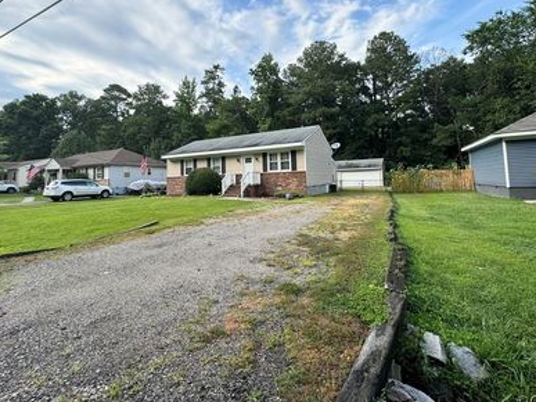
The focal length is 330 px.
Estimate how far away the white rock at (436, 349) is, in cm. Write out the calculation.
Opposite edges: (424, 331), (446, 363)
True size ~ 31.4 cm
Size in pixels = sqrt((446 - 424)**2 + (363 - 331)**2) = 39 px
Depth = focal length * true size / size in pixels = 330 * 31.4 / 39 = 265.7 cm
